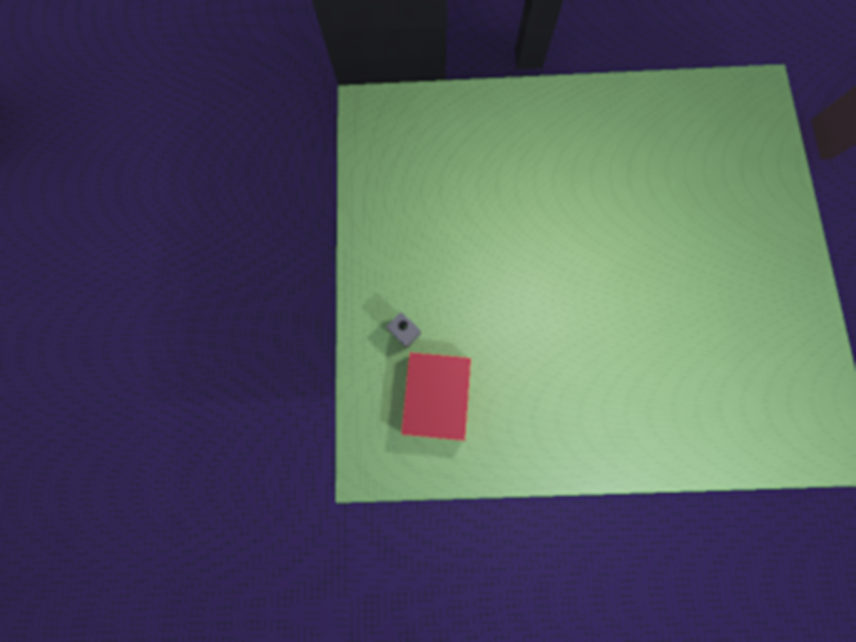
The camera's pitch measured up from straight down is 11 deg.
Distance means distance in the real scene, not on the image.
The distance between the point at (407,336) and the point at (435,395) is 14 cm.
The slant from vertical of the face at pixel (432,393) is 90 deg.
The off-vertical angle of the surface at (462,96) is 90 deg.
